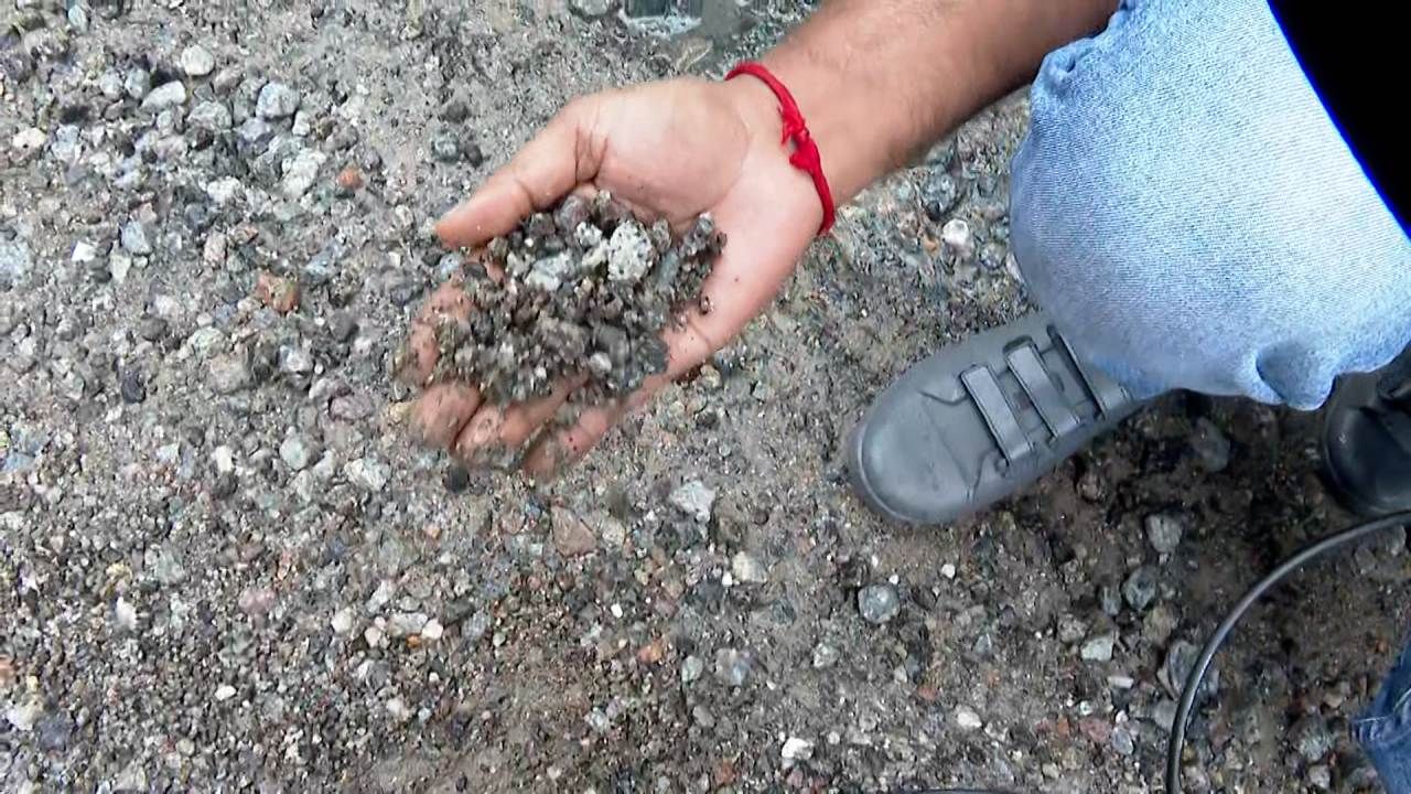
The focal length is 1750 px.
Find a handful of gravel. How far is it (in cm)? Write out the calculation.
Location: (575, 302)
Opposite edges: (432, 376), (723, 235)
Size in pixels = √((723 - 432)² + (376 - 235)²) = 323 px
Actual size ≈ 10.8 cm
Depth = focal length · actual size / size in pixels = 1750 · 10.8 / 323 = 58.5 cm
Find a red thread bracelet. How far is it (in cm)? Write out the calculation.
Location: (796, 136)
Opposite edges: (754, 63), (836, 217)
Size in pixels = √((836 - 754)² + (217 - 63)²) = 174 px
Actual size ≈ 6.4 cm
Depth = focal length · actual size / size in pixels = 1750 · 6.4 / 174 = 64.4 cm
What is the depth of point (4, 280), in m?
0.661
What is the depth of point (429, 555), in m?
0.643
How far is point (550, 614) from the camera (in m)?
0.643
